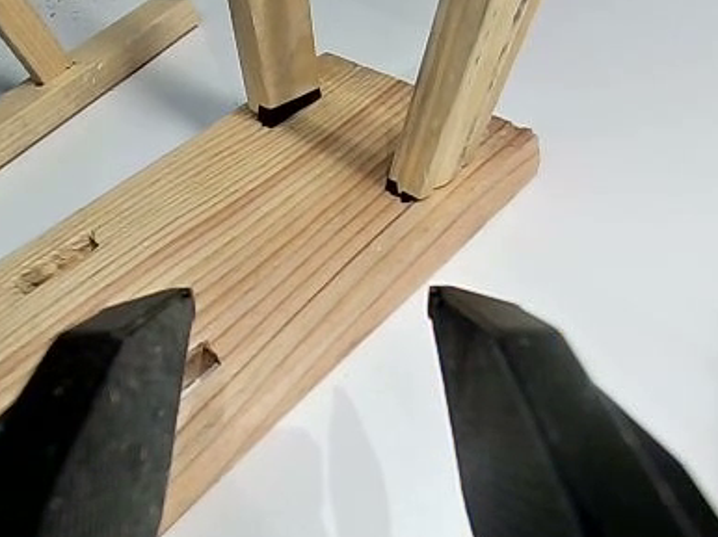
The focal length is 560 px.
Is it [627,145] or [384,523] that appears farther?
[627,145]

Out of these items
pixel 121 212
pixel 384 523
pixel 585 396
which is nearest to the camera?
pixel 585 396

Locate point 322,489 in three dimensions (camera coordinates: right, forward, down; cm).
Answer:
(-1.2, 18.2, 7.2)

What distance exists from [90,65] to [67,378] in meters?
0.33

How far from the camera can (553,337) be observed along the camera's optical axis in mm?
76

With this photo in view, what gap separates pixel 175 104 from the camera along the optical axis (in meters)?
0.33

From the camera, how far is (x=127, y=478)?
73 millimetres

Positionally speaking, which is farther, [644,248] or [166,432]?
[644,248]

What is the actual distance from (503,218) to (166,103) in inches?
8.20

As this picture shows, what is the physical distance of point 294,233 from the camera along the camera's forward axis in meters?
0.22

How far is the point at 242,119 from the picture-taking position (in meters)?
0.27

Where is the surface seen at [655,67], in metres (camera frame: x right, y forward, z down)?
(0.154, 0.303, -0.105)

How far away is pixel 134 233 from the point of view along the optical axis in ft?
0.75

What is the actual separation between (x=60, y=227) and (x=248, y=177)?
8.2 cm

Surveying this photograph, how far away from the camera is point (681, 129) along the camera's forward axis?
0.893 feet

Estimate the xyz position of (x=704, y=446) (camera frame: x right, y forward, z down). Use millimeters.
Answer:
(106, 180, 55)

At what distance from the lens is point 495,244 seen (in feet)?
0.79

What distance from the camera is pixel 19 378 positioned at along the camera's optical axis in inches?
7.37

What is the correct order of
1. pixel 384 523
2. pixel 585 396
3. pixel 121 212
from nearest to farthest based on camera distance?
pixel 585 396, pixel 384 523, pixel 121 212

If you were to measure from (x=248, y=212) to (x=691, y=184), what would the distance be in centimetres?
18.8

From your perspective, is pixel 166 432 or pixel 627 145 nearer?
pixel 166 432

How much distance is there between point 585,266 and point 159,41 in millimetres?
296

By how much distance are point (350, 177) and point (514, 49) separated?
0.257 feet
